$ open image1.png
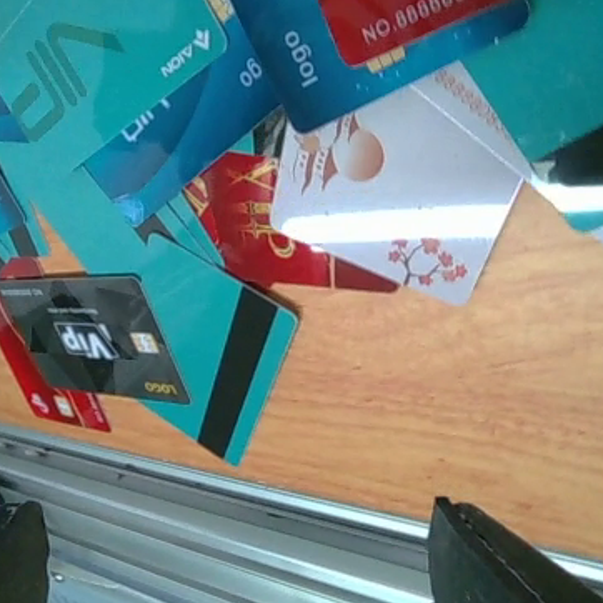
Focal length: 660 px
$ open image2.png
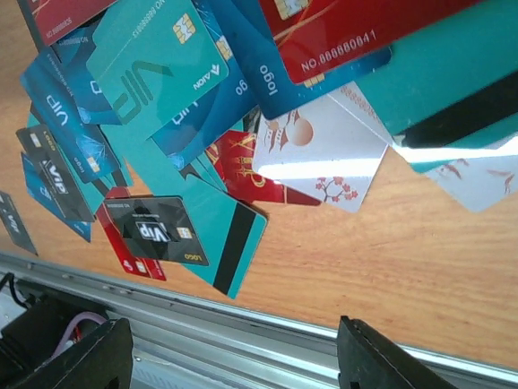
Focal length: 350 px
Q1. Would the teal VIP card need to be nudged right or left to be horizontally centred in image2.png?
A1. Right.

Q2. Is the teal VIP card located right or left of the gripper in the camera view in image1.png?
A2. Left.

